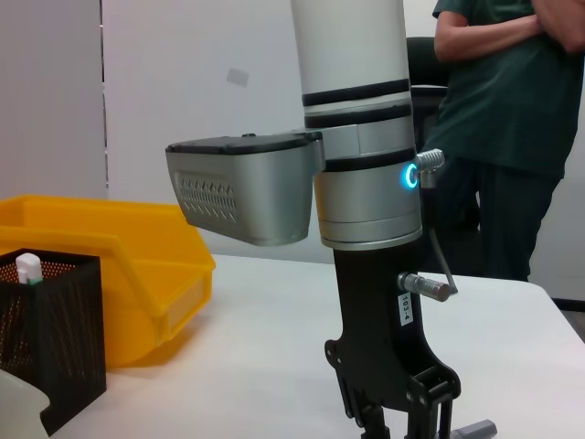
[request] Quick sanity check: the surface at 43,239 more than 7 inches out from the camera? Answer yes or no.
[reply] yes
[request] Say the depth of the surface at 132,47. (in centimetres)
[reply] 79.6 centimetres, roughly.
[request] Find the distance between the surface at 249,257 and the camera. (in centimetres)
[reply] Roughly 81.9 centimetres.
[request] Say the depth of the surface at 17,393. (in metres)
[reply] It's 0.329 metres away.
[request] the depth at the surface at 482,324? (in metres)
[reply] Approximately 0.598 metres.
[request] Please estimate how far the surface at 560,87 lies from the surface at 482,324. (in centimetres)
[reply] Approximately 101.1 centimetres.
